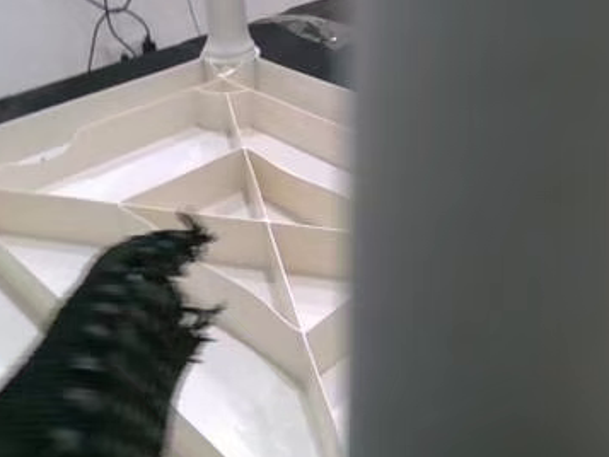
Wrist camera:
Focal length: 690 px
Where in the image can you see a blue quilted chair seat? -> I can't answer that: there isn't a blue quilted chair seat in the photo.
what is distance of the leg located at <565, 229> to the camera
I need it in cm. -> 5.3 cm
